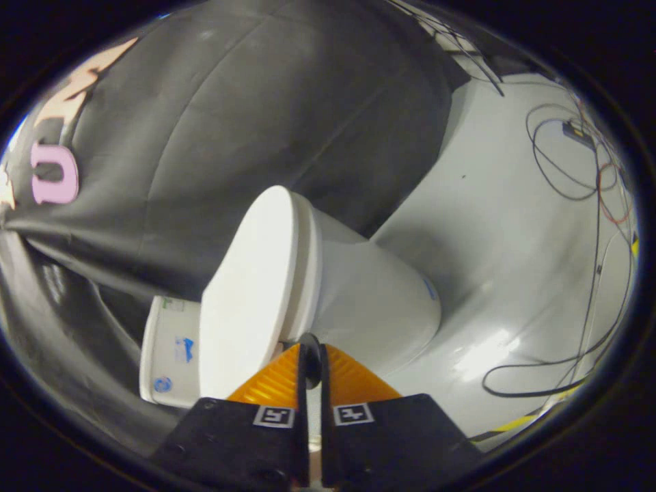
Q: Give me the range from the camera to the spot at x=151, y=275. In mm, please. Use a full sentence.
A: Seen from the camera, the spot at x=151, y=275 lies at a depth of 519 mm.
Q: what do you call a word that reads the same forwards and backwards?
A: a palindrome
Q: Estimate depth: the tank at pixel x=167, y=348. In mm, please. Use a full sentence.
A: From where the picture was taken, the tank at pixel x=167, y=348 is about 292 mm away.
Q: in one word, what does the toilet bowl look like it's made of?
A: ceramic
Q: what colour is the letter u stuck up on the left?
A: pinkish purple
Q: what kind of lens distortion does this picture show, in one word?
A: fisheye
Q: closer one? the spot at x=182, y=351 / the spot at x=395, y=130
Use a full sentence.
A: Of the spot at x=182, y=351 and the spot at x=395, y=130, the lower depth value goes to the spot at x=182, y=351.
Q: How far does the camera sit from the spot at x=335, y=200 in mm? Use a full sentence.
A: The estimated depth of the spot at x=335, y=200 from the camera is 471 mm.
